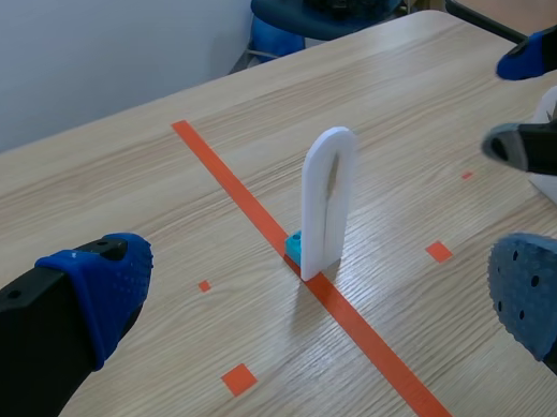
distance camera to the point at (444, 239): 15.8 in.
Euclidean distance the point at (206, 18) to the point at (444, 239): 52.9 in.
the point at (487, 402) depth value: 11.6 in.
